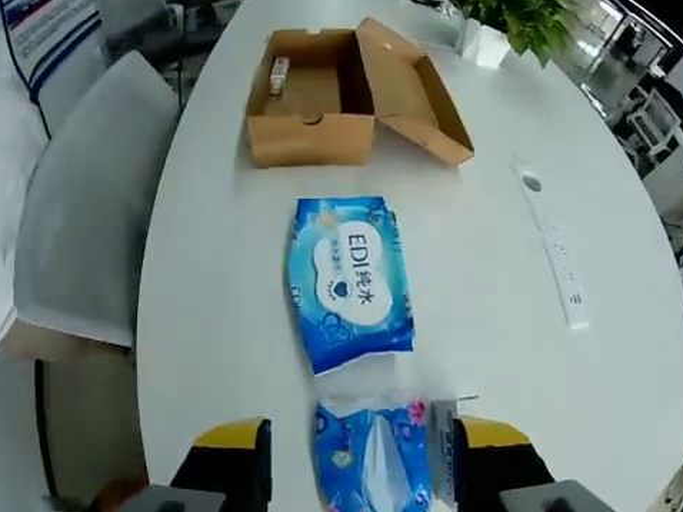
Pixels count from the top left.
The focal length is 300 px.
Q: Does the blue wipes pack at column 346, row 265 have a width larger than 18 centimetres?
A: no
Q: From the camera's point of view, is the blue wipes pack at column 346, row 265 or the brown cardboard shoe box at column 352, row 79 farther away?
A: brown cardboard shoe box
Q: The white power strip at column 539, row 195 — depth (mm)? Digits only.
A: 440
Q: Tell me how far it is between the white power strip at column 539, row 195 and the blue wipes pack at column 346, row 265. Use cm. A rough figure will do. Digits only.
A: 38
